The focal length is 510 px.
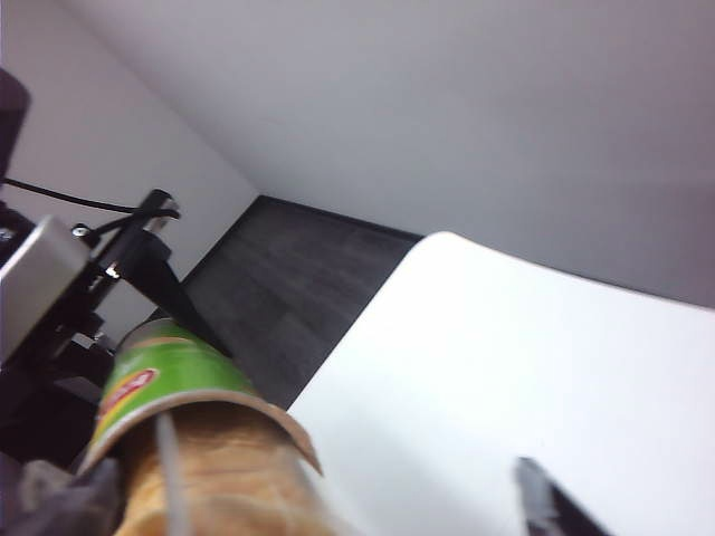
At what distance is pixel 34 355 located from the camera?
10.65 inches

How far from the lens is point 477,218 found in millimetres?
1376

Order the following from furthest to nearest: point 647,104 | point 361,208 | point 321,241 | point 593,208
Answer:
point 321,241 → point 361,208 → point 593,208 → point 647,104

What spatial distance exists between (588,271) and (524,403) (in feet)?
2.98

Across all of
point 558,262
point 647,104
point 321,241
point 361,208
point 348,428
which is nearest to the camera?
point 348,428

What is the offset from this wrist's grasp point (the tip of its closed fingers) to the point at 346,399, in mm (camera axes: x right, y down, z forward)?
(-11, 120, 506)

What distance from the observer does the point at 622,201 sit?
3.019ft

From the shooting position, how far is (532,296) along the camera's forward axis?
517mm

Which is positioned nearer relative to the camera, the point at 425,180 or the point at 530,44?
the point at 530,44

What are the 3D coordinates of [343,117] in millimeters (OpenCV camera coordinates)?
(-55, -399, 1365)

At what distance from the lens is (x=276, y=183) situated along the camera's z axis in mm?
2557

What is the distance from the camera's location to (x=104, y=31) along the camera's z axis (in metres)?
2.18

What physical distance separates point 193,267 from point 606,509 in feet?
9.62

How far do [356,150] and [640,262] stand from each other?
0.81 metres

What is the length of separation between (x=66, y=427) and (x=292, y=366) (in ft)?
5.68

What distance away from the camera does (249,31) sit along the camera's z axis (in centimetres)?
129.7

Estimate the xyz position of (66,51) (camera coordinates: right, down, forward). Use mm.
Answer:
(-1391, -1004, 2381)

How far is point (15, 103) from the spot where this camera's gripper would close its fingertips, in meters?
0.27

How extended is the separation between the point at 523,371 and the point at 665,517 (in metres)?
0.16

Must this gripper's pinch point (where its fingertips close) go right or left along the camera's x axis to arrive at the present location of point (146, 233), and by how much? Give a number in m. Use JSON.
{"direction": "left", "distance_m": 0.114}

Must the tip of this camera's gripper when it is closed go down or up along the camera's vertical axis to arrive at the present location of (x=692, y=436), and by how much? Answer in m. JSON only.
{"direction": "down", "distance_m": 0.078}

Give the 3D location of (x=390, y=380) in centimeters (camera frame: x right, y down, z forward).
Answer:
(3.0, 12.9, 57.3)

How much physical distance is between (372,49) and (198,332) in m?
0.87

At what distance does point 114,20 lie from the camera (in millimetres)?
1954

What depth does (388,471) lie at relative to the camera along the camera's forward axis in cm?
49.1

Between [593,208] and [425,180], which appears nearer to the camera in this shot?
[593,208]
